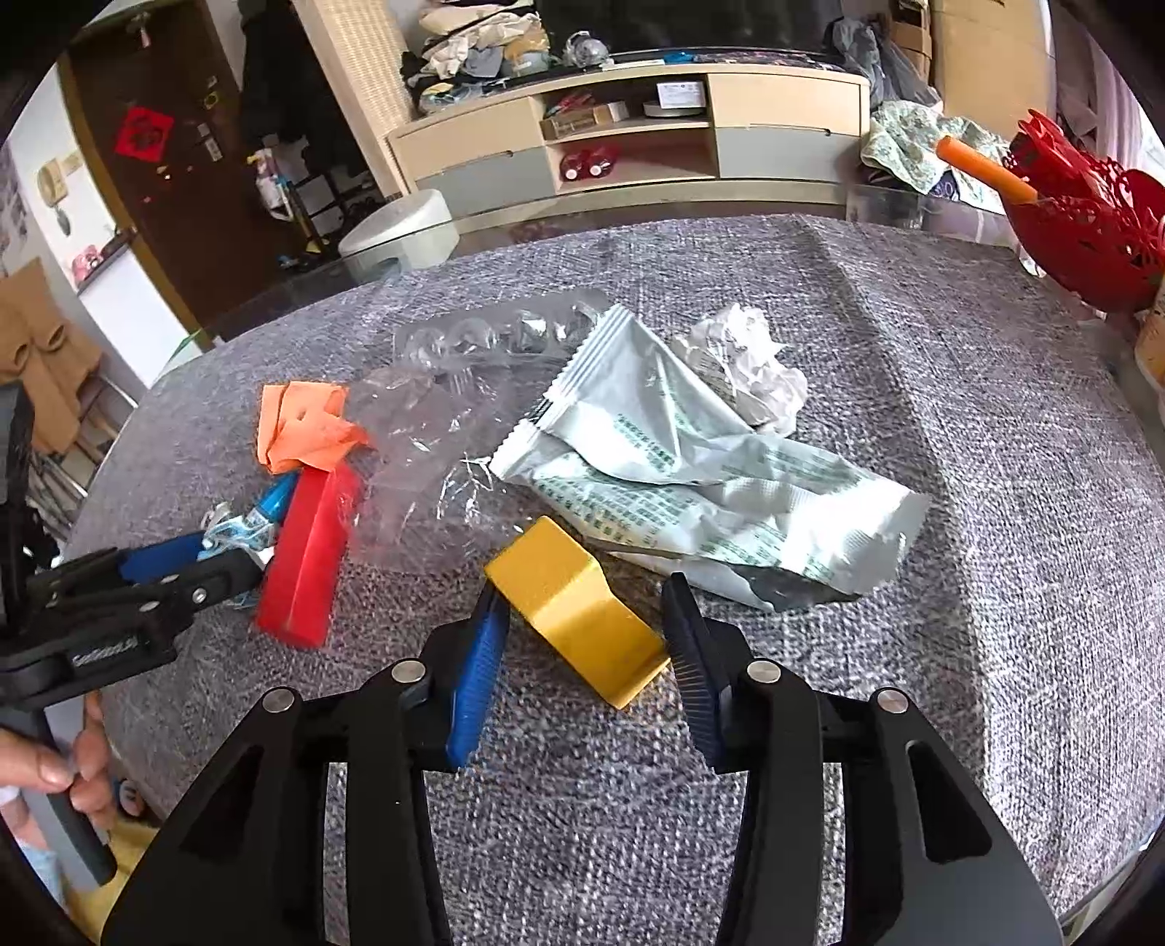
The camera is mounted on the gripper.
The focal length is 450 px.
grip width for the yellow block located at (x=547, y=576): 1.8 cm.
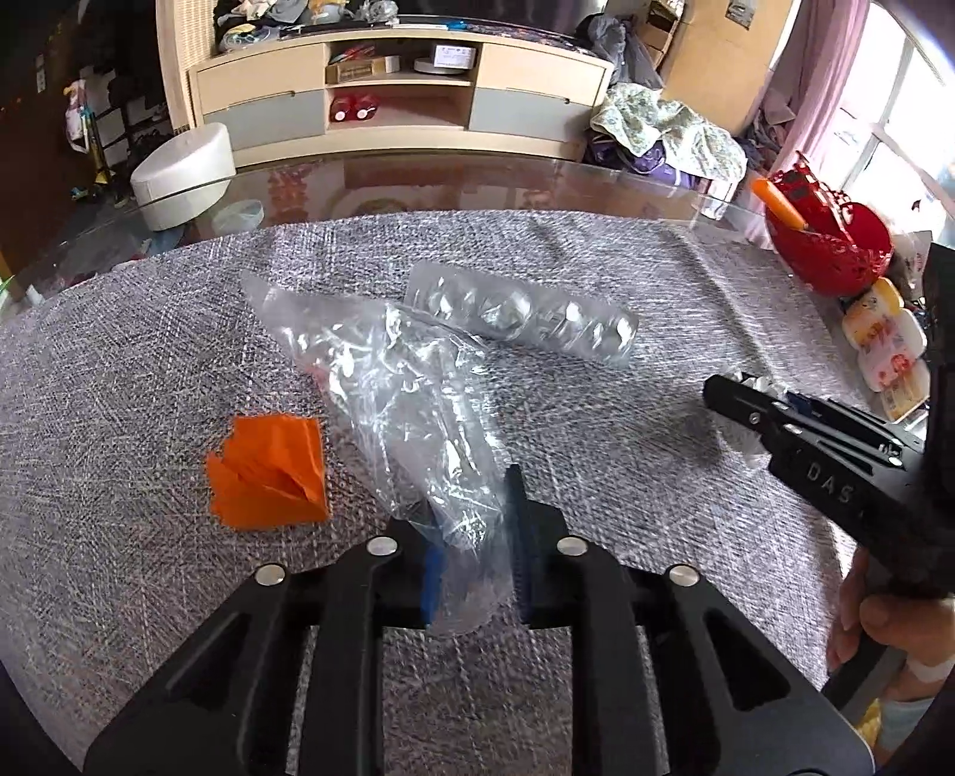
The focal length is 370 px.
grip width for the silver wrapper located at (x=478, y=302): 2.8 cm.
